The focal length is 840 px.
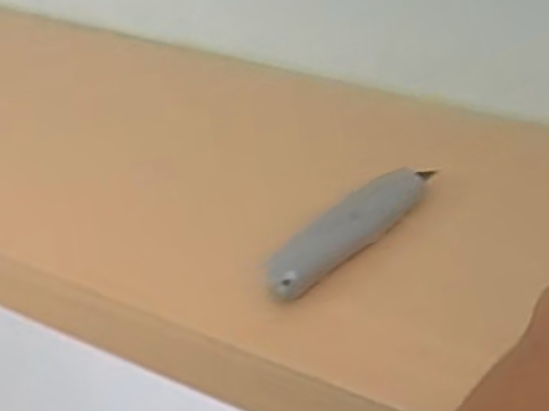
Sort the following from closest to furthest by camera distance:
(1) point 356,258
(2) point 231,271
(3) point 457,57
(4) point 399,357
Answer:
(4) point 399,357
(1) point 356,258
(2) point 231,271
(3) point 457,57

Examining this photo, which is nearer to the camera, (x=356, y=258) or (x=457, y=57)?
(x=356, y=258)

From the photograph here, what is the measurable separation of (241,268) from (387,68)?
0.350 metres

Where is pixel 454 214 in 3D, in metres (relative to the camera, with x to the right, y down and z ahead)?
(0.105, 0.006, 0.496)

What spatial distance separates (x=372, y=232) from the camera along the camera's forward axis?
0.483m

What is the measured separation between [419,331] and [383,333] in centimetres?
1.8

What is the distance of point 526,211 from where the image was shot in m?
0.481

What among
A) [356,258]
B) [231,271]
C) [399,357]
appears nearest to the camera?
[399,357]

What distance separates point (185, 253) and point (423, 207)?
0.160m

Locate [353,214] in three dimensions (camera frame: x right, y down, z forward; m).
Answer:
(0.044, 0.005, 0.473)

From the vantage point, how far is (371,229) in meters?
0.482

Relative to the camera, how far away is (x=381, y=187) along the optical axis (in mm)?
505

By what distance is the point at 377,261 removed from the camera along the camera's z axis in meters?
0.472

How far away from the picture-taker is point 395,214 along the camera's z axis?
1.636 ft

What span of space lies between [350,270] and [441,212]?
2.84 inches

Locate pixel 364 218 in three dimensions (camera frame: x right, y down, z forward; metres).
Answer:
(0.051, 0.007, 0.477)

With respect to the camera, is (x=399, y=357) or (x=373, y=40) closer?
(x=399, y=357)

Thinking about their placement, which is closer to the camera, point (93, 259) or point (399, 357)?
point (399, 357)

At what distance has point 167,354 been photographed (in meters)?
0.433

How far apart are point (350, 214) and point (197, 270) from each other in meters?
0.128

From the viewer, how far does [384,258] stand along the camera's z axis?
47.5cm

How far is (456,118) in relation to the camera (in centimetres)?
56.5

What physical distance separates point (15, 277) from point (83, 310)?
5.1cm
